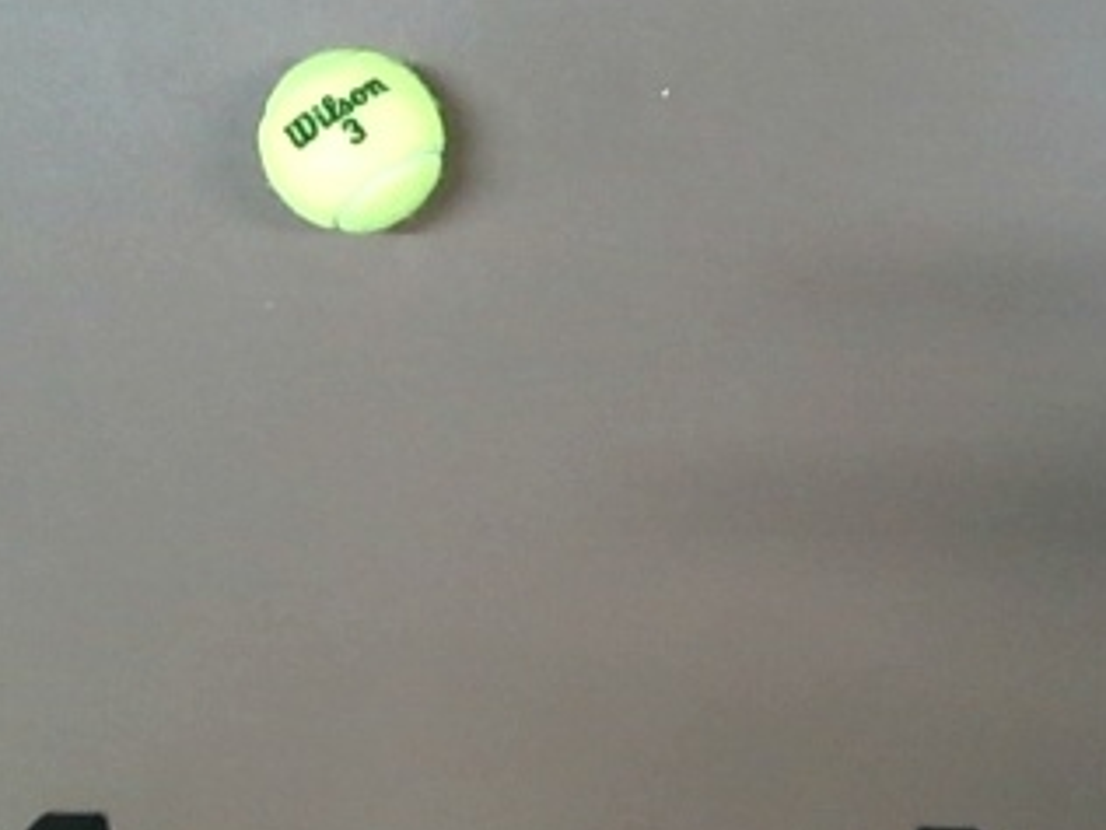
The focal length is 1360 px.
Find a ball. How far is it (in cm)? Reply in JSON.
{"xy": [344, 145], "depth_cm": 49.0}
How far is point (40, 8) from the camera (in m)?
0.540
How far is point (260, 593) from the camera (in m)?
0.585
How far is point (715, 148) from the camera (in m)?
0.550
